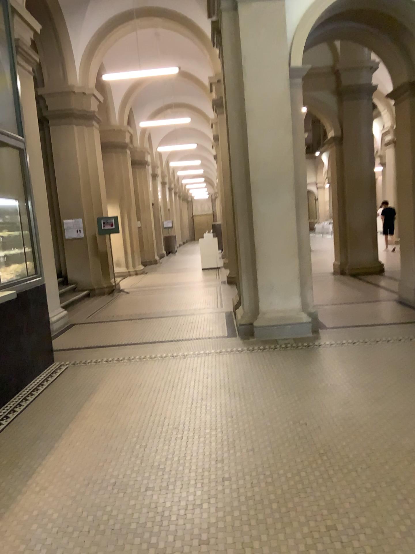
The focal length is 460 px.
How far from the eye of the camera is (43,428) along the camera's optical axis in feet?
11.4

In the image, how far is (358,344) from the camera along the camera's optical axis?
16.3ft

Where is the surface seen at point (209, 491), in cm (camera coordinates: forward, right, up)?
(248, 1, -116)

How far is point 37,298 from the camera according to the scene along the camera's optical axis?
4.85 meters

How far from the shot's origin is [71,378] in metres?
4.55

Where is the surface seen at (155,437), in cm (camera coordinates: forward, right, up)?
(318, -36, -112)

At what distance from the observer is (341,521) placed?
2.15 meters

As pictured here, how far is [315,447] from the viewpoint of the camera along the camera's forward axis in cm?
283

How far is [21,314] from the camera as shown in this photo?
4613 mm

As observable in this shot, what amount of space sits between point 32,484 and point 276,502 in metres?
1.42

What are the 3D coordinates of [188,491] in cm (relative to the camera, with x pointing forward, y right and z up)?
(250, -11, -117)

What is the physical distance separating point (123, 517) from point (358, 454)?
139 cm

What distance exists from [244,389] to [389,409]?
1.18m

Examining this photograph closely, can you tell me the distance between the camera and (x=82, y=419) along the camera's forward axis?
3564 millimetres

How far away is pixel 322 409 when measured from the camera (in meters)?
3.40

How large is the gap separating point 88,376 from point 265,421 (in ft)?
6.78
